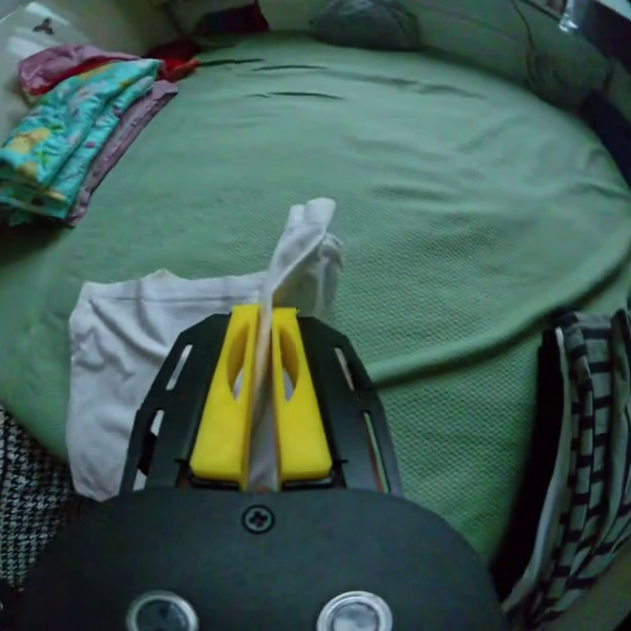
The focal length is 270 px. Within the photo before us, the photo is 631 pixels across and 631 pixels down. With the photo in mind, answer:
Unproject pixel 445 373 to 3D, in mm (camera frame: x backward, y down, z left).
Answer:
(-304, 68, -160)

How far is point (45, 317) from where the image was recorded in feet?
1.07

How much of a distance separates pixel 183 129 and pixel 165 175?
175 millimetres

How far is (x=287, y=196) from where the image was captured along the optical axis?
0.39m

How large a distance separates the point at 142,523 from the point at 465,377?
34.7cm

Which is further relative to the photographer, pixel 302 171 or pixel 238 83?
pixel 238 83

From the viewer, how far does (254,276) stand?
332mm

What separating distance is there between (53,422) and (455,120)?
1023 millimetres

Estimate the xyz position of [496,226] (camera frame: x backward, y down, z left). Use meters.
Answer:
(-0.373, -0.140, -0.298)

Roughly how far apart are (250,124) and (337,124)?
0.602 feet

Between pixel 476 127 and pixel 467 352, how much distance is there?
1.884ft

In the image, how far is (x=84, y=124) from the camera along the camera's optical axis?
0.34 meters

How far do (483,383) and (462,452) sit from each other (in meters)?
0.09

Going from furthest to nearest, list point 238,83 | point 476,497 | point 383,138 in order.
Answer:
point 238,83 > point 383,138 > point 476,497

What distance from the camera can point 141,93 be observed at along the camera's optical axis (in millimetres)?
466

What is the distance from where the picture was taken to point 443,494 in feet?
0.85

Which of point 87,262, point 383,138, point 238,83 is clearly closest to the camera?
point 87,262

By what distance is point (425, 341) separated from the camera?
1.038 ft

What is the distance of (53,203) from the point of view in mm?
345

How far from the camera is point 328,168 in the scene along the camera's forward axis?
41.3cm

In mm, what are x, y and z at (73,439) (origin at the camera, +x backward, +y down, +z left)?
(-264, 189, 353)

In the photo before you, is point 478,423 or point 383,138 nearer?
point 478,423

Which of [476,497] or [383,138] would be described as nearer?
[476,497]
